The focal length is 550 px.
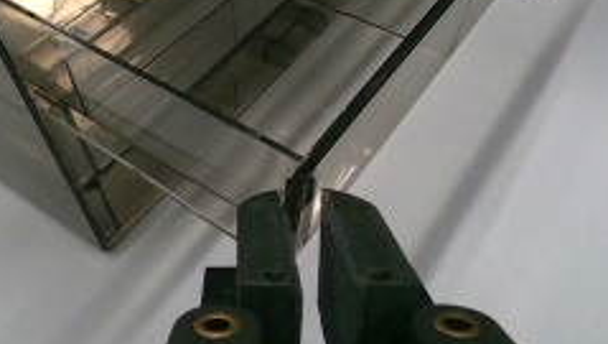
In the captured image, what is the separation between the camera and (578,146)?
0.756 ft

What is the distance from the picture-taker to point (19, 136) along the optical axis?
0.503ft

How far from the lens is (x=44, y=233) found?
0.20 metres

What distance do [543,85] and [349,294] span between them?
0.667 ft

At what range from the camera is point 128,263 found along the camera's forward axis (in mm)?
189

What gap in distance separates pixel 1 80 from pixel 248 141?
7.2 centimetres

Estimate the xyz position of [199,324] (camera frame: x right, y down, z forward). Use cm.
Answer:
(-1.3, 1.9, 6.8)

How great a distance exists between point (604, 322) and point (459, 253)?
48 millimetres

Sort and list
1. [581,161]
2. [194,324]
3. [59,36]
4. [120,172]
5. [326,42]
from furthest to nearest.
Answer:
[326,42] > [581,161] > [120,172] > [59,36] > [194,324]

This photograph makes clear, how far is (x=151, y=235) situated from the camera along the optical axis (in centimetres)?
19.7

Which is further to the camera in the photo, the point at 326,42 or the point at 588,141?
the point at 326,42

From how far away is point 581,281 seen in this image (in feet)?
0.63

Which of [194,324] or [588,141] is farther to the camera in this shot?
[588,141]

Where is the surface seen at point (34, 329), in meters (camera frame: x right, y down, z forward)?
(-0.090, 0.052, 0.172)

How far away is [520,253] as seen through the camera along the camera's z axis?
0.20 m

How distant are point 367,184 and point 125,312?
0.330 feet

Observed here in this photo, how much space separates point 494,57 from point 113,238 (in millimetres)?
185

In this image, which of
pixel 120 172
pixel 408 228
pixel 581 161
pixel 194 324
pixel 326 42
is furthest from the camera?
pixel 326 42

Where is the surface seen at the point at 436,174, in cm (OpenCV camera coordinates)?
(5.0, 0.1, 21.9)

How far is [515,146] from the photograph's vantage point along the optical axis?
229 mm

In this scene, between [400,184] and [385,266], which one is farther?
[400,184]

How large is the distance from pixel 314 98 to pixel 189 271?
0.304 ft

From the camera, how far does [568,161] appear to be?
225mm
